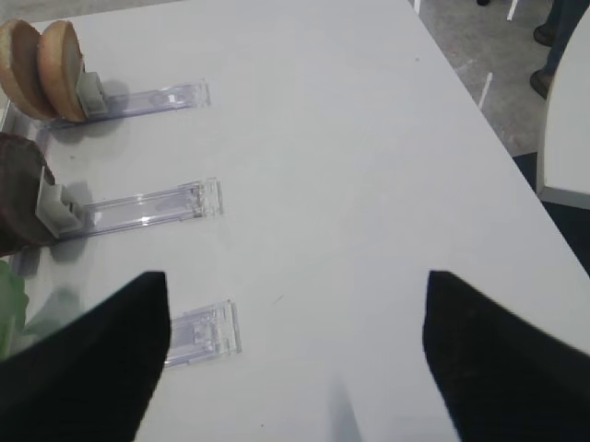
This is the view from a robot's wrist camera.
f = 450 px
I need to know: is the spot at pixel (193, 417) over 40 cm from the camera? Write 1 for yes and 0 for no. 0
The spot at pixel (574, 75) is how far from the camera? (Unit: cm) 46.9 cm or so.
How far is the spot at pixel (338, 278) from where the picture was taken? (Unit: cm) Roughly 33.1 cm.
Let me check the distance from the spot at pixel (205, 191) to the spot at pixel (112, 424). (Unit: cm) Straight line: 30.2 cm.
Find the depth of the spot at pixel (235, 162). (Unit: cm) 40.5 cm from the camera.
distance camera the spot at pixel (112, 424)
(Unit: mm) 89 mm or so.
